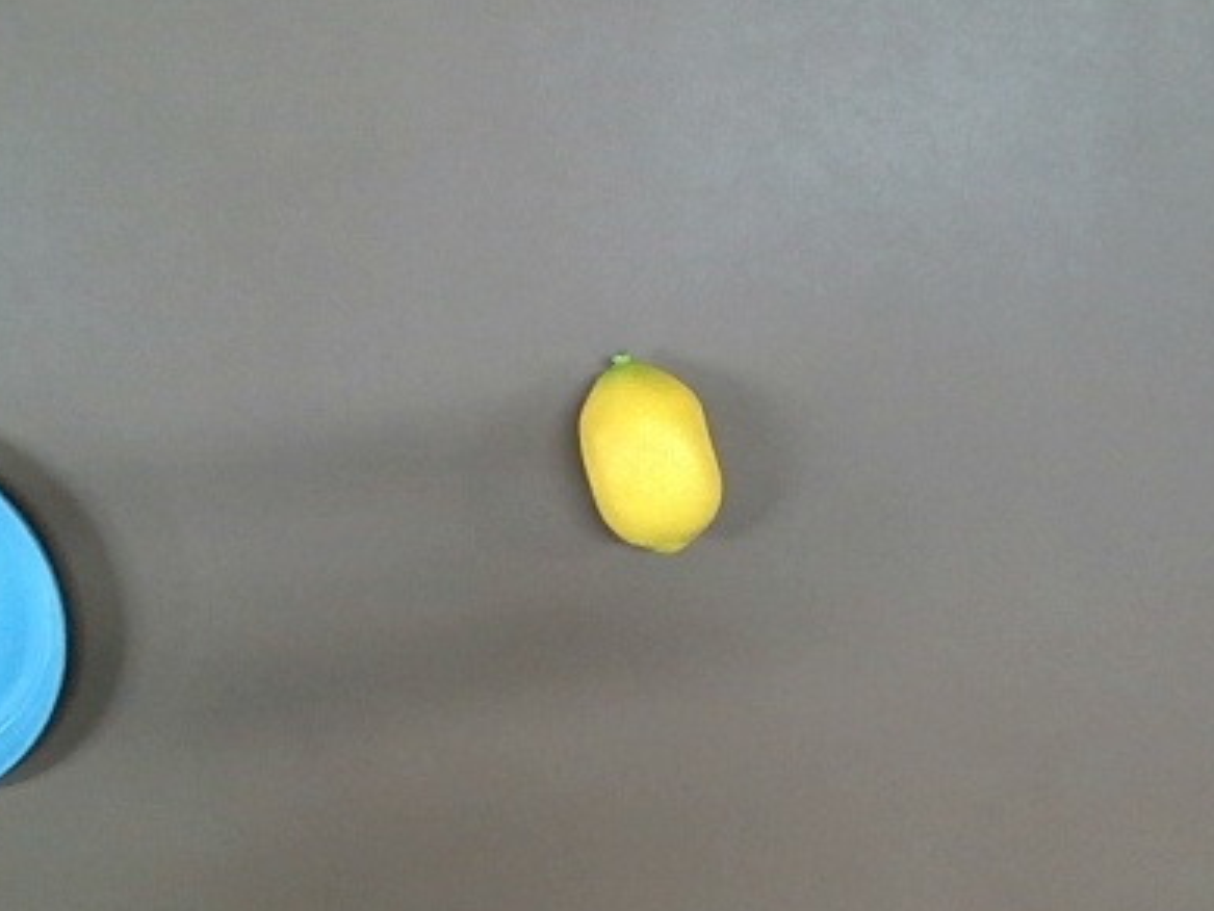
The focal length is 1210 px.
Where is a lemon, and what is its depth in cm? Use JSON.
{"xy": [650, 457], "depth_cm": 53.1}
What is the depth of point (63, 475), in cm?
59.0
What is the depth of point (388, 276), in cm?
56.8
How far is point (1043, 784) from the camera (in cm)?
62.8
